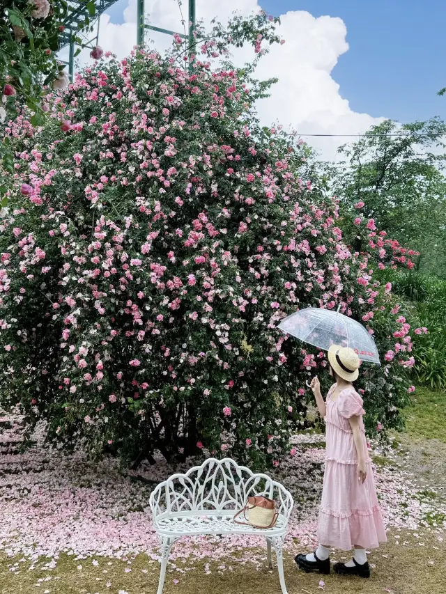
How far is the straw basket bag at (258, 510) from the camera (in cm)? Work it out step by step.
Edge pixels: (234, 516), (277, 515)
Physical span ≈ 27.2 cm
Apparent span = √((277 - 234)² + (516 - 515)²) = 43 px
Focal length ≈ 560 px
Distance from the camera = focal length · physical span / apparent span = 560 · 27.2 / 43 = 354.2 cm
